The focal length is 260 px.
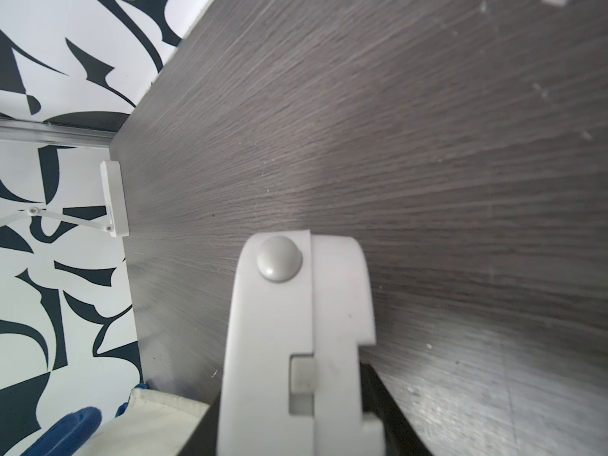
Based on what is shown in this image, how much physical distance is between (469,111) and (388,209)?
1.84 inches

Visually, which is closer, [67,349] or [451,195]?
[451,195]

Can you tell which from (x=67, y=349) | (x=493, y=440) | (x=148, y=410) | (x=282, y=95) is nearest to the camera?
(x=493, y=440)

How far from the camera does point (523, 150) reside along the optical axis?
81 millimetres

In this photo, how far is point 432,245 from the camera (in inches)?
4.11

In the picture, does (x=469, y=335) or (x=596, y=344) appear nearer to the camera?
(x=596, y=344)

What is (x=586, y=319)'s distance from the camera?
0.073m

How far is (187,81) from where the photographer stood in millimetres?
278

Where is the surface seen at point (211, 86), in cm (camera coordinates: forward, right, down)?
(23.9, -8.4, -12.2)

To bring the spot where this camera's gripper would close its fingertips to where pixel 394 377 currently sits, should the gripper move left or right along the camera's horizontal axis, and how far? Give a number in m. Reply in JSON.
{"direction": "right", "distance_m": 0.040}

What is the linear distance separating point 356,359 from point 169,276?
401 mm

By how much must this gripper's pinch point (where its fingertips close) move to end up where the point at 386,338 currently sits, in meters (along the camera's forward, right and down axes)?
(0.029, 0.037, 0.000)

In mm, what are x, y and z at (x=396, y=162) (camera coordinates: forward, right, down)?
(113, 42, -27)

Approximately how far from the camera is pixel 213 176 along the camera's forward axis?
252mm

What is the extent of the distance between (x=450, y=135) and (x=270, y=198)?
12.2 cm

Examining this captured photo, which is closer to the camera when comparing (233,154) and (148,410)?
(233,154)

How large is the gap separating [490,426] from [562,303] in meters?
0.053

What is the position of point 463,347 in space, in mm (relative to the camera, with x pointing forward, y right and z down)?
(98, 63, 44)

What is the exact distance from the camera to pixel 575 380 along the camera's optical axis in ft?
0.248

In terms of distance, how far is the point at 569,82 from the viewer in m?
0.072

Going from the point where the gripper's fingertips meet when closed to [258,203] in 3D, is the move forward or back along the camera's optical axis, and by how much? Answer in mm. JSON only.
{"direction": "forward", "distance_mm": 104}

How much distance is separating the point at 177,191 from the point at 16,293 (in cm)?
49.0

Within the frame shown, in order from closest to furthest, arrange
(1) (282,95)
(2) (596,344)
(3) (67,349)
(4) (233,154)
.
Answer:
(2) (596,344)
(1) (282,95)
(4) (233,154)
(3) (67,349)

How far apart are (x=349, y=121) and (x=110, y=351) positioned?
77.8 centimetres

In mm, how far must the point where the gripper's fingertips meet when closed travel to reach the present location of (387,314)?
47

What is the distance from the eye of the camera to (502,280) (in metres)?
0.087

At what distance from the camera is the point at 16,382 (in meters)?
0.539
